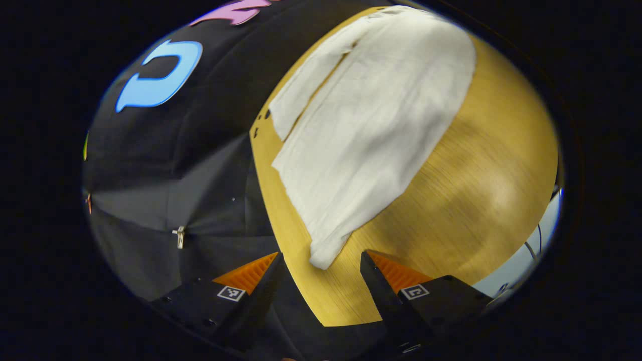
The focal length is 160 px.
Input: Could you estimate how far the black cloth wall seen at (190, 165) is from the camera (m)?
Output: About 0.482 meters
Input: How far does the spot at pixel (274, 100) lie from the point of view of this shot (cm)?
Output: About 44.1 centimeters
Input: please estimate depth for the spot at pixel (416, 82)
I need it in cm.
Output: About 12.4 centimeters
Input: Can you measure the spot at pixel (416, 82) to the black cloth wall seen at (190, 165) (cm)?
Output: About 72.4 centimeters
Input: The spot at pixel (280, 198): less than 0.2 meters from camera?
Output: No
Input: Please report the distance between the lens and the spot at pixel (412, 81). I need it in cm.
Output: About 12.8 centimeters
